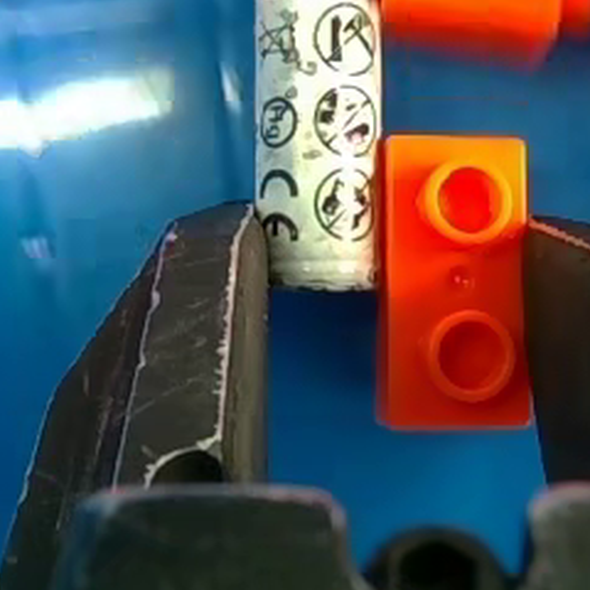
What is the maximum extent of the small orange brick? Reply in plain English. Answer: I'd put the small orange brick at 0.032m.
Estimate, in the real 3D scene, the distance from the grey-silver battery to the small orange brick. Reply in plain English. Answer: Looks like 0.028m.
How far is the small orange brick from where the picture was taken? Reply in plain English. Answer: That's 0.107m.
